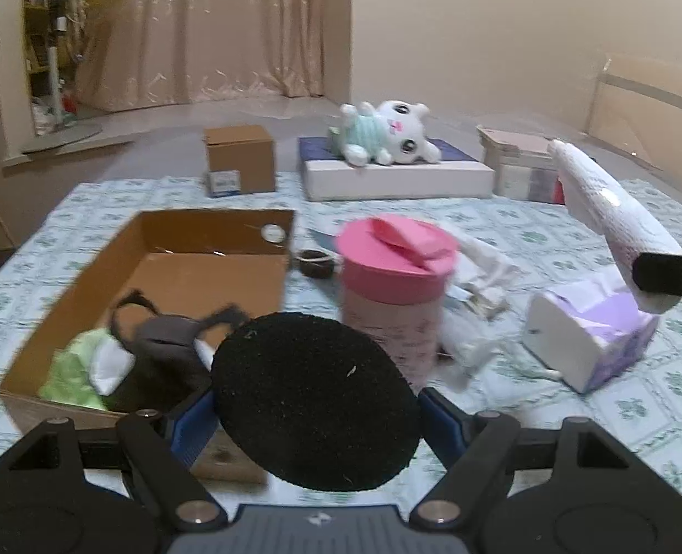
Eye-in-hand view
[request] Give the 3D distance separating the spot at (319, 378) and the cardboard box @ (196, 276). (Unit: millimeters) Roughly is fine. Tell me briefly.
[reply] Around 391 millimetres, point to point.
[request] What distance is the spot at (453, 261) from the camera at? (Unit: millimeters) Roughly is fine. Tell me briefly.
[reply] Roughly 271 millimetres.
[request] What distance separates the spot at (319, 378) from the camera? (Unit: millimeters) Roughly is fine. Tell me briefly.
[reply] Looks like 131 millimetres.
[request] Under 1000 millimetres from the camera, the cardboard box @ (196, 276)?
[reply] yes
[request] What distance separates the spot at (241, 265) from the camera? (Unit: millimeters) Roughly is fine. Answer in a sentence.
[reply] Its depth is about 509 millimetres.
[request] So how far away from us is the spot at (604, 374) in this picture? (Unit: millimeters) Roughly is fine. Tell me briefly.
[reply] 326 millimetres.
[request] Depth reading at the spot at (512, 266)? (Unit: millimeters) Roughly is fine. Tell me briefly.
[reply] Roughly 439 millimetres.
[request] What is the distance between the camera and the spot at (483, 254)? (Unit: millimeters) Roughly is fine. Answer in a sentence.
[reply] Its depth is about 444 millimetres.
